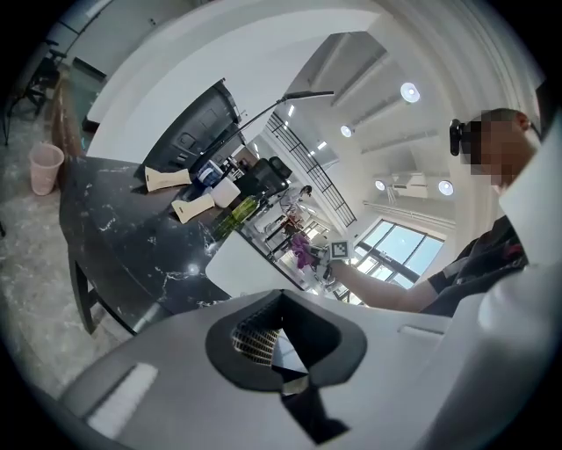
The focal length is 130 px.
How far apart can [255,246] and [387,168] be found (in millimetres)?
6442

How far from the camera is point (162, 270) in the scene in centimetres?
13.3

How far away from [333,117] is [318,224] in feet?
15.684

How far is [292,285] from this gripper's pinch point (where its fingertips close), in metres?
0.511

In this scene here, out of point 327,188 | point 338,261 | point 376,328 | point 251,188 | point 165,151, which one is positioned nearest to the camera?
point 376,328

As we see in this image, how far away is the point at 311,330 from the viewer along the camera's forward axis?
7.0 centimetres

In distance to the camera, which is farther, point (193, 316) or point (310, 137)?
point (310, 137)

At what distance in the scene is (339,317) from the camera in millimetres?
61

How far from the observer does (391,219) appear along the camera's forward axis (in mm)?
4696

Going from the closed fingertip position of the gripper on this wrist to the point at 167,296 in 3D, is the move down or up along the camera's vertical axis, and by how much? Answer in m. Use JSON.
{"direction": "down", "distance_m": 0.031}

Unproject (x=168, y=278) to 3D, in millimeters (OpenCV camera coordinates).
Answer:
(-145, 69, 132)

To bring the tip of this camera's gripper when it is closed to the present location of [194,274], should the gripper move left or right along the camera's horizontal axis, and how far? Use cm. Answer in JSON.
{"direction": "left", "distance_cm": 14.1}

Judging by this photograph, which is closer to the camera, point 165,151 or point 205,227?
point 205,227

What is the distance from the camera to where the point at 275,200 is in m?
3.067

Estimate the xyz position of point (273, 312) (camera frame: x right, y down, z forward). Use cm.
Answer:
(-0.6, 6.6, 8.8)

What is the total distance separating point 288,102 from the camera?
167.69 inches

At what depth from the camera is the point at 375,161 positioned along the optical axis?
4.573 meters

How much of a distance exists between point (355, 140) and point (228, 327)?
21.011 feet

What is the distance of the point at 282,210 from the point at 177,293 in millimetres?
2864

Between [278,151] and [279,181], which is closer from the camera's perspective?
[279,181]

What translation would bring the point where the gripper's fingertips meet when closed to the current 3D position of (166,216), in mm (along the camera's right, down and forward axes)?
(-221, -68, 91)

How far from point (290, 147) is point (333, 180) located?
2.462 meters

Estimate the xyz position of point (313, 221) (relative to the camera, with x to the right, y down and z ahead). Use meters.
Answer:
(1.610, -0.169, 6.339)

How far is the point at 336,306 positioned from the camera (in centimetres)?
7.3

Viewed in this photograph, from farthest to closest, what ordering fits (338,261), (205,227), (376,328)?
(338,261)
(205,227)
(376,328)

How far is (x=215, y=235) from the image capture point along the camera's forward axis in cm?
31.6

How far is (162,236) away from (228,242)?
0.211 m
